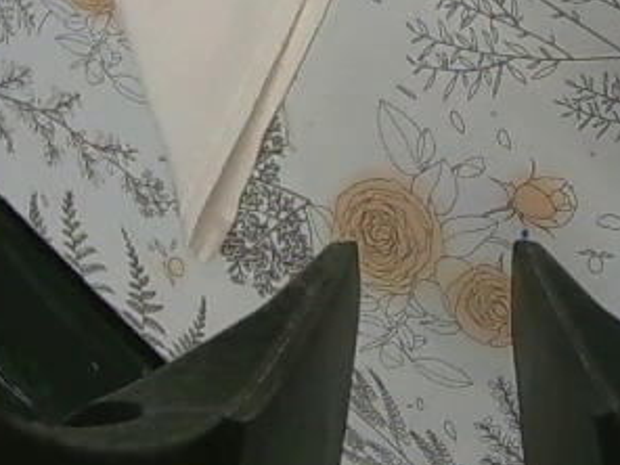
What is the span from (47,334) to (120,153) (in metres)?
0.097

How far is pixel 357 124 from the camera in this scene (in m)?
0.265

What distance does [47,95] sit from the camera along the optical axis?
0.335m

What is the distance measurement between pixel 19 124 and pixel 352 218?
15.2cm

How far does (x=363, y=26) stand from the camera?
254 millimetres

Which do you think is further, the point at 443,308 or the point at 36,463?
the point at 443,308

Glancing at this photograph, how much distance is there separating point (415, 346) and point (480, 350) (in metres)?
0.023

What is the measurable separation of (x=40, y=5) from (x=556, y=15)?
20.1 centimetres

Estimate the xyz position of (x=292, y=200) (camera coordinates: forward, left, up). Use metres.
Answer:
(0.287, 0.005, 0.011)

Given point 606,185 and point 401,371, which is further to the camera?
point 401,371

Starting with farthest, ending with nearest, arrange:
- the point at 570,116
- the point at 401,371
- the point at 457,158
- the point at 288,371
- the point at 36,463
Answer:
the point at 401,371 → the point at 457,158 → the point at 570,116 → the point at 288,371 → the point at 36,463

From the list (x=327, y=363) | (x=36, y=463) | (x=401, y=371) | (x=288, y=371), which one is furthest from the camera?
(x=401, y=371)

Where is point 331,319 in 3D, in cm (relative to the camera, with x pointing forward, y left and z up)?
(11.6, -0.3, -1.2)

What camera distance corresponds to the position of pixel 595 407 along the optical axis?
7.4 cm

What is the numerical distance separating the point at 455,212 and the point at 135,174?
130mm

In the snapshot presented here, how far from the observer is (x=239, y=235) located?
0.994 ft

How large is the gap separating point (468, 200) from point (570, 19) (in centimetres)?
6.4

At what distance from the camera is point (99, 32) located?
312 millimetres

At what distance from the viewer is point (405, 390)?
0.930ft

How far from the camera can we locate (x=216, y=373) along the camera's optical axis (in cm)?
9.0

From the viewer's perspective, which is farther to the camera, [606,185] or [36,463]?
[606,185]

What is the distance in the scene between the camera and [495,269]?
0.253m

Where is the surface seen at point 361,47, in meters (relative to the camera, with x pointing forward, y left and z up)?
(0.256, -0.016, 0.058)
